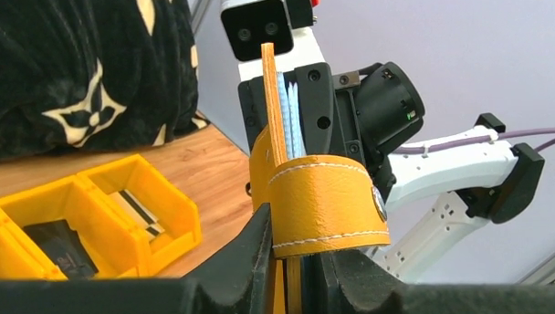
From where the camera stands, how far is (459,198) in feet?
1.686

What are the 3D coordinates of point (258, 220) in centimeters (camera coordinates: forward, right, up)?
(12.2, -0.6, -2.0)

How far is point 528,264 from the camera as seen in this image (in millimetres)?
798

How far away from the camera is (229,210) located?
2.648 feet

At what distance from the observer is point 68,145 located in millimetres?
652

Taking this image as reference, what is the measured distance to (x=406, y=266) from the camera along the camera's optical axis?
574 millimetres

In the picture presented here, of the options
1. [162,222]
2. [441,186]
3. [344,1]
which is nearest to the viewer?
[441,186]

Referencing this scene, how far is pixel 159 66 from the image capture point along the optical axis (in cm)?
73.3

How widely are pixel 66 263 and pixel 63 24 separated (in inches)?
13.24

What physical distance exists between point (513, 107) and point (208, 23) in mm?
764

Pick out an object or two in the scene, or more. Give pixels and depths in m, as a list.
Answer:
- snap strap (327,205): 0.108 m

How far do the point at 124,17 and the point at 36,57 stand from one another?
17.7cm

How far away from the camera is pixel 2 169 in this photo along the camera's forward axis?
0.617 meters

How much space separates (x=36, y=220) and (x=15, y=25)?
261 mm

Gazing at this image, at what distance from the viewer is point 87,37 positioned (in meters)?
0.611

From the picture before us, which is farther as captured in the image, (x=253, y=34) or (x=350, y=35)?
(x=350, y=35)

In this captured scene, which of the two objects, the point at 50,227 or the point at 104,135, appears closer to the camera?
the point at 50,227

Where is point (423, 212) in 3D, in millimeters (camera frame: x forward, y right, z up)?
(894, 338, -128)
